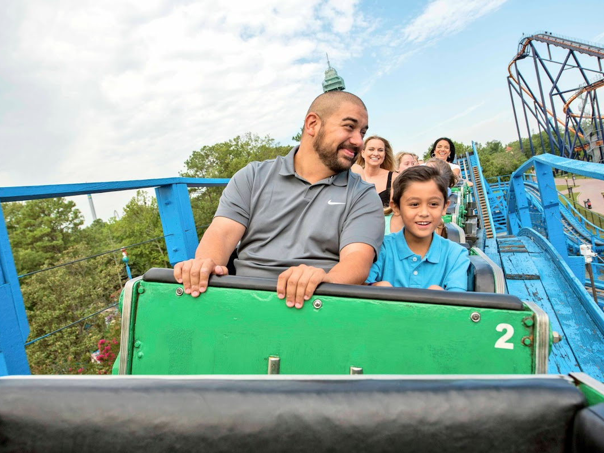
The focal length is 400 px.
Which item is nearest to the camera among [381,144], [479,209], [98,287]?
[381,144]

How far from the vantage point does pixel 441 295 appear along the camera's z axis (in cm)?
100

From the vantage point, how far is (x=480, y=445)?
57 cm

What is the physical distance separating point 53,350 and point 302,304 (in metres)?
19.6

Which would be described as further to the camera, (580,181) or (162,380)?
(580,181)

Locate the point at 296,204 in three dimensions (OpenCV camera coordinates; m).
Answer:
(-0.03, -0.10, 1.73)

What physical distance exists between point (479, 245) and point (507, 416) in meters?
4.24

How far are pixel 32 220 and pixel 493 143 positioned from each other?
6233 cm

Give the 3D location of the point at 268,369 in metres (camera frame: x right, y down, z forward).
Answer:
(-0.09, 0.40, 1.13)

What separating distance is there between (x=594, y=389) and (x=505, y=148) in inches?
2615

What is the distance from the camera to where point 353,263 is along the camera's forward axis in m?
1.46

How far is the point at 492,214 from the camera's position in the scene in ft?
47.4

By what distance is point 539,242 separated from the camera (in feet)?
15.4

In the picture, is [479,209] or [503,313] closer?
[503,313]

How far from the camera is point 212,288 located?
118 centimetres

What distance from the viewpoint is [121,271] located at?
24935mm

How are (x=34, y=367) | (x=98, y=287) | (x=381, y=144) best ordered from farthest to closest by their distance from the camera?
(x=98, y=287) → (x=34, y=367) → (x=381, y=144)

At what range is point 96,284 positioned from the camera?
20470 mm

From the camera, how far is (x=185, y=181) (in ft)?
8.63

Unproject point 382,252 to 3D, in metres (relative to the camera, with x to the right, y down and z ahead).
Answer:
(0.37, 0.12, 1.86)

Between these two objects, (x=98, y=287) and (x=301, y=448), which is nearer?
(x=301, y=448)

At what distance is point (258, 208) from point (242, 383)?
46.6 inches

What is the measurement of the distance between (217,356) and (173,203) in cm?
155
